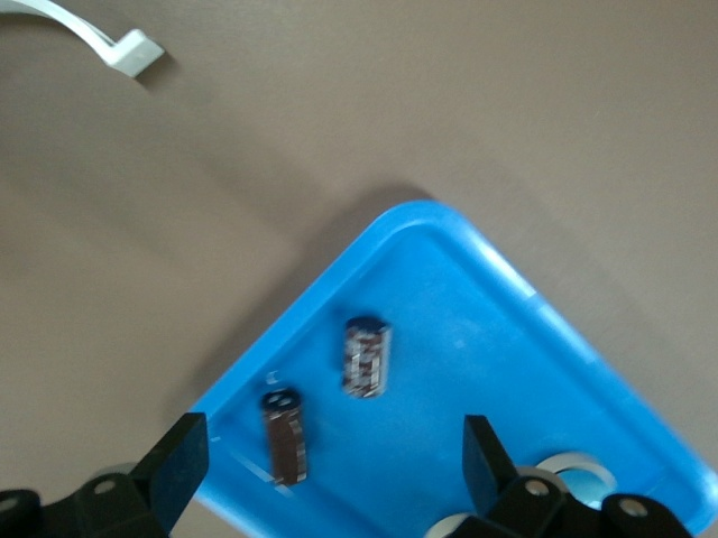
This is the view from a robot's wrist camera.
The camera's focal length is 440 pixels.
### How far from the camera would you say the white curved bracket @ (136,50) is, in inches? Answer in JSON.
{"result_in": 9.1}

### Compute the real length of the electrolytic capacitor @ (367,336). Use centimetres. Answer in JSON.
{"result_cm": 5.1}

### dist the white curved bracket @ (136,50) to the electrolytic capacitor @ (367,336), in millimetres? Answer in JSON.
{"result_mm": 204}

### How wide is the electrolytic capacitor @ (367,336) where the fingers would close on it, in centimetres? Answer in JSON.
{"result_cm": 2.7}

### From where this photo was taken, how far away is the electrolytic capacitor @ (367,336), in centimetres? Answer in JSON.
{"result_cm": 26.8}

